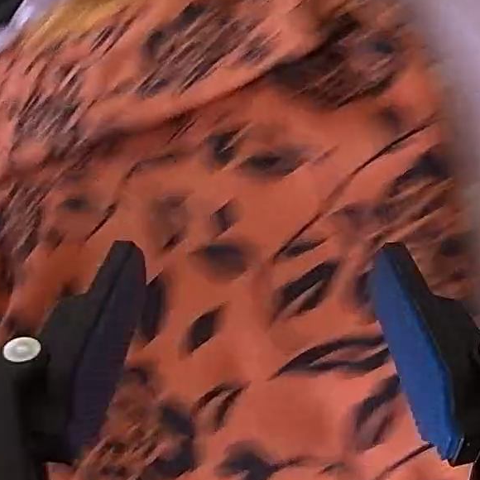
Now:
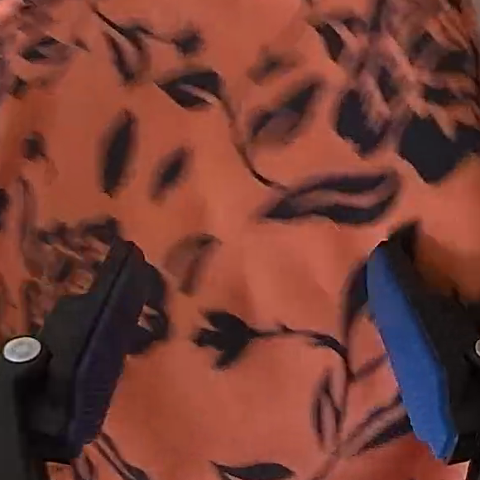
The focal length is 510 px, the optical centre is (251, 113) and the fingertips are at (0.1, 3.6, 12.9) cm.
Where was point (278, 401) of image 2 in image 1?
out of view
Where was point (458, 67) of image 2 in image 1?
[450, 256]
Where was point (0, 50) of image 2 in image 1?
[28, 197]
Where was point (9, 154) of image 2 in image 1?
[39, 298]
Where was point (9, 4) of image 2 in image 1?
[34, 151]
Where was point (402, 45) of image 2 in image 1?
[405, 236]
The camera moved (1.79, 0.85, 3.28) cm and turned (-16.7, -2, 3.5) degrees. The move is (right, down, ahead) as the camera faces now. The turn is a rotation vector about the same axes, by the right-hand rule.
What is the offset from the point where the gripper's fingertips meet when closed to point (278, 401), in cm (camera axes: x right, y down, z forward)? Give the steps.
Same point in image 1: out of view, so can't triangulate
Depth ≈ 12.7 cm
Right of the camera ≈ 0.8 cm
Down from the camera ≈ 8.1 cm
From the fingertips = (right, down, depth) − fingertips = (0.8, 8.1, 12.7) − (0.1, 3.6, 12.9) = (0.7, 4.5, -0.2) cm
Would closing now pinch that exact spot? no
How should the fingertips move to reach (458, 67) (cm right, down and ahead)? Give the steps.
Same point in image 1: (450, 256)
Lens distortion: too large to triangulate
Depth ≈ 12.4 cm
Right of the camera ≈ 5.3 cm
Down from the camera ≈ -1.2 cm
From the fingertips = (right, down, depth) − fingertips = (5.3, -1.2, 12.4) − (0.1, 3.6, 12.9) = (5.2, -4.8, -0.5) cm
Would closing now pinch that exact spot? no
